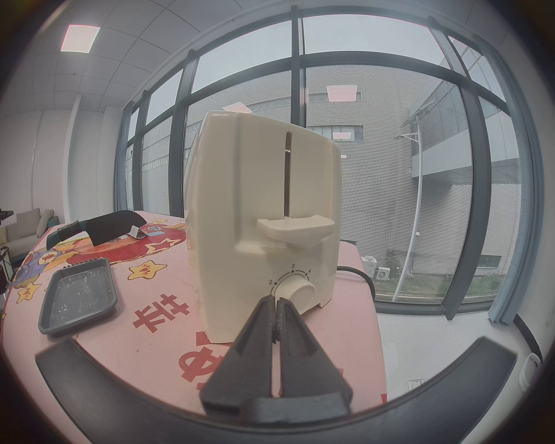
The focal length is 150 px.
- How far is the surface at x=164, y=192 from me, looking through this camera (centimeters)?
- The camera is separated from the surface at x=164, y=192 by 184.1 cm.
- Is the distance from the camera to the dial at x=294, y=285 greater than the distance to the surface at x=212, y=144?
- yes
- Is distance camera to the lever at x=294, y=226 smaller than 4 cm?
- no
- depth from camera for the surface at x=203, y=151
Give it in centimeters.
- The z-distance from the camera to the surface at x=203, y=151 is 7.2 cm.
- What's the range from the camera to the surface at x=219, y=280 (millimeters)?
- The depth of the surface at x=219, y=280 is 85 mm.
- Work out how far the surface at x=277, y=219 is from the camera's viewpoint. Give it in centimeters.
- From where the picture was taken, the surface at x=277, y=219 is about 9.8 cm away.
